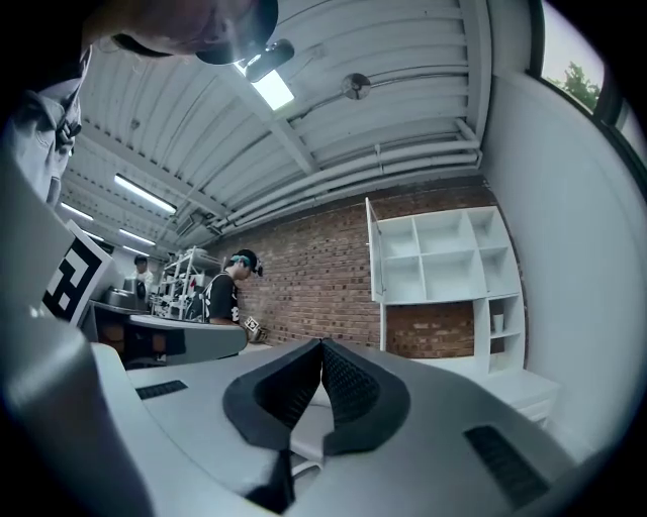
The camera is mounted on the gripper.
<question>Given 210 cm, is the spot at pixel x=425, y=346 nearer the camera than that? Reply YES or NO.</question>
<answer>YES</answer>
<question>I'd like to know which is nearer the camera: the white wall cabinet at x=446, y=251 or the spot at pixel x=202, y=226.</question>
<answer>the white wall cabinet at x=446, y=251</answer>
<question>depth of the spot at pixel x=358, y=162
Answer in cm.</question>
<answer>~130.4 cm</answer>
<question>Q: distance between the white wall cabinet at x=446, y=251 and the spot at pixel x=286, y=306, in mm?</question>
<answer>~1618 mm</answer>
